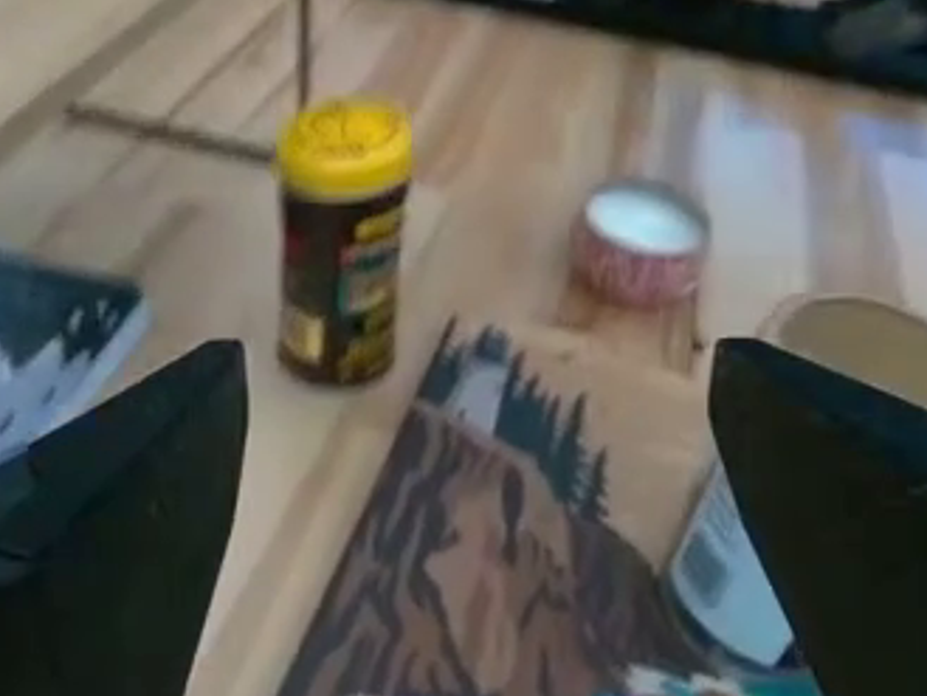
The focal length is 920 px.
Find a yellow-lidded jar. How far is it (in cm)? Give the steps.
Position in the image: (345, 142)
Edges: (283, 240), (398, 240)
Size in the image = 398 - 283 = 115 px
Real size ≈ 4.1 cm
Depth = focal length × real size / size in the image = 920 × 4.1 / 115 = 32.8 cm
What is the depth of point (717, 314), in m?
0.414
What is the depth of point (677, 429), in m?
0.348
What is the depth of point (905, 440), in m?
0.073
